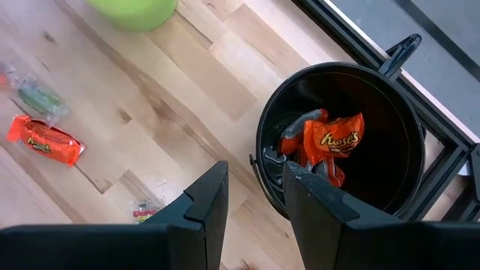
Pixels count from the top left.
the black cup at pixel (258, 150) from gripper fingertips: 86 mm
